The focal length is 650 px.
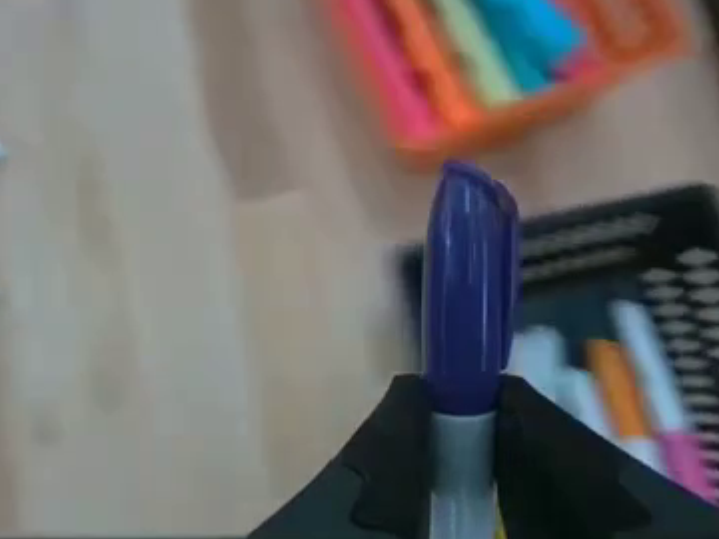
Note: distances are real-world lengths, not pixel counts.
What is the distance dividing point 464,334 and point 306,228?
0.176m

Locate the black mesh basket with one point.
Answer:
[666,374]

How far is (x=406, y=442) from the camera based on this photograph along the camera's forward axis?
78 millimetres

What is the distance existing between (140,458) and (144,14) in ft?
0.616

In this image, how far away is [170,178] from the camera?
272 mm

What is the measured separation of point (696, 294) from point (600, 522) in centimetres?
19.0

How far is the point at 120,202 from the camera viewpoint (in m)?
0.269

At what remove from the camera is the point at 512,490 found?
3.40 inches

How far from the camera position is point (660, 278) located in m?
0.237

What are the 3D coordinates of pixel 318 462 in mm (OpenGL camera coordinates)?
(-15, -72, -242)

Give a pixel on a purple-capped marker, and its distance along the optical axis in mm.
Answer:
(470, 274), 93 mm

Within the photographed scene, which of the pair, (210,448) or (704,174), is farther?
(704,174)

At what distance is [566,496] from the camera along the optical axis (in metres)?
0.066

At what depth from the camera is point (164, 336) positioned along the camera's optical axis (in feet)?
0.837

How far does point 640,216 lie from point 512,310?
0.139m

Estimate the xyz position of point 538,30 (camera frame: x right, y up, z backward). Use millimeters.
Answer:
(68, 91, -244)

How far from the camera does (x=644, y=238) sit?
0.228m

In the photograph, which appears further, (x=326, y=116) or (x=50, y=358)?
(x=326, y=116)

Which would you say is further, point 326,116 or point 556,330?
point 326,116
